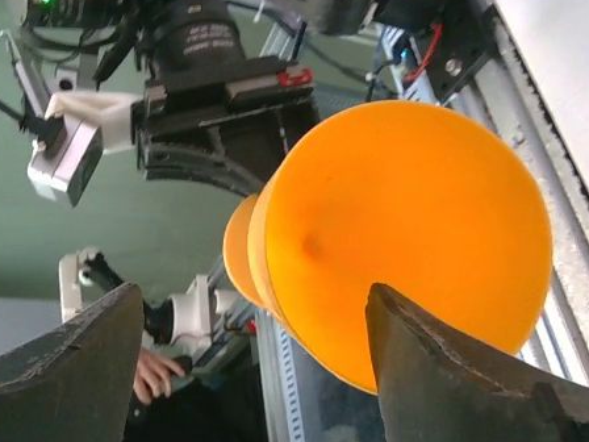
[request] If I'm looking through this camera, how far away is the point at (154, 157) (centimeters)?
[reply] Somewhere near 27.0 centimeters.
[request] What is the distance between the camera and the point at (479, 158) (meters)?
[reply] Close to 0.168 meters.
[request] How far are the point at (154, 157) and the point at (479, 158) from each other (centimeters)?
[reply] I'd say 16.8 centimeters.
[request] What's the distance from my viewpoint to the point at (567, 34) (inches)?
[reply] Close to 14.7 inches.
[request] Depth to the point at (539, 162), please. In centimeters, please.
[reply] Roughly 38.3 centimeters.
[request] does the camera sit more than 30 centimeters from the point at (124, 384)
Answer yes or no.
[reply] No.
